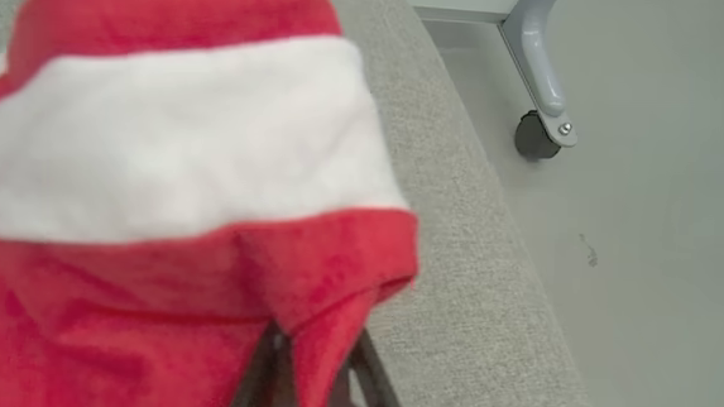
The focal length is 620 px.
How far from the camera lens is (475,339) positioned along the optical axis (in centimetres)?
22.7

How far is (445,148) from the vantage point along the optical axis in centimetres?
27.8

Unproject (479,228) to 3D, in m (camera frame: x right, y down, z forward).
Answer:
(0.047, 0.011, 0.259)

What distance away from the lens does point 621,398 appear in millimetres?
700

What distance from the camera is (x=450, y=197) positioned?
263 millimetres

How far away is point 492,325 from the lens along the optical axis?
0.765ft

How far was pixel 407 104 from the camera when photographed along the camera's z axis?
28.3 centimetres

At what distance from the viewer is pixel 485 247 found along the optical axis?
255mm

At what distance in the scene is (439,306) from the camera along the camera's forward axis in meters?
0.23

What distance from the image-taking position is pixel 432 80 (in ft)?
0.99

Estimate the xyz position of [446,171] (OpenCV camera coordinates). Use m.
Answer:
(0.035, -0.013, 0.270)
